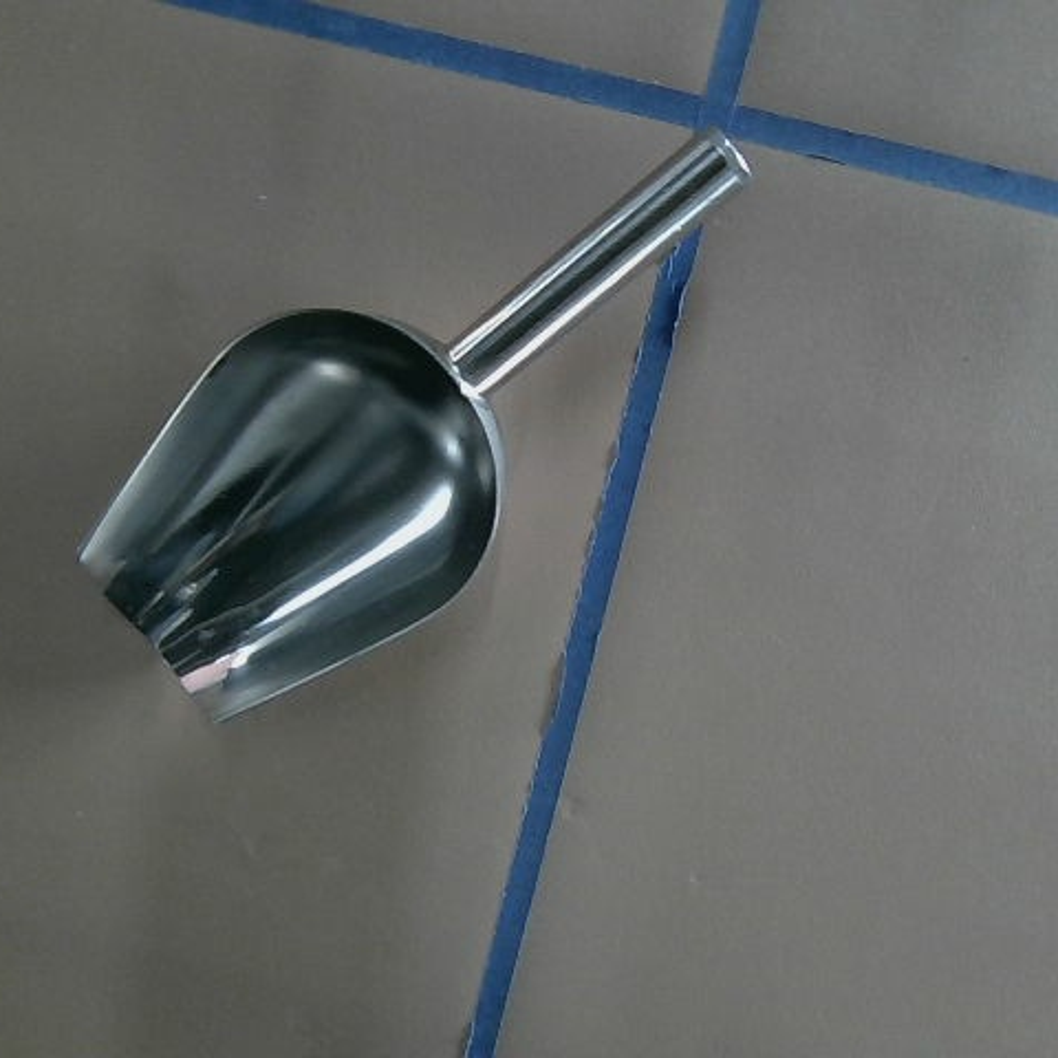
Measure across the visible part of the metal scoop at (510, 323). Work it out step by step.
Actual span ≈ 23.1 cm
Endpoints: (150, 638), (726, 135)
Span in pixels = sqrt((726 - 150)^2 + (638 - 135)^2) = 765 px
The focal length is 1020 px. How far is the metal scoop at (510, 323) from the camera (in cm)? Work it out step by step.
Depth = focal length * actual span / span in pixels = 1020 * 23.1 / 765 = 30.8 cm
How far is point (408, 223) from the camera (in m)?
0.323
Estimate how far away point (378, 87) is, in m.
0.318
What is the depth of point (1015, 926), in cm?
34.4
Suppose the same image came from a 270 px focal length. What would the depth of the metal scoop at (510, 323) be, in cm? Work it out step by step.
Depth = focal length * actual span / span in pixels = 270 * 23.1 / 765 = 8.2 cm
